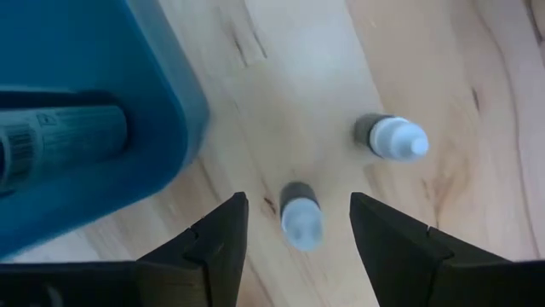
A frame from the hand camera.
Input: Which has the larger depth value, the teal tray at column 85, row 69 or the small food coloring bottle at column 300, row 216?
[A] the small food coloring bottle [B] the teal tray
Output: B
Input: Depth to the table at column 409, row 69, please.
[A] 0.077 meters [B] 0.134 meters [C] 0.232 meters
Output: B
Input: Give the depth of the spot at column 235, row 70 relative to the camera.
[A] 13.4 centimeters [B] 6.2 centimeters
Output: A
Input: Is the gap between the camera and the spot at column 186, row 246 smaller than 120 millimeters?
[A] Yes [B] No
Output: A
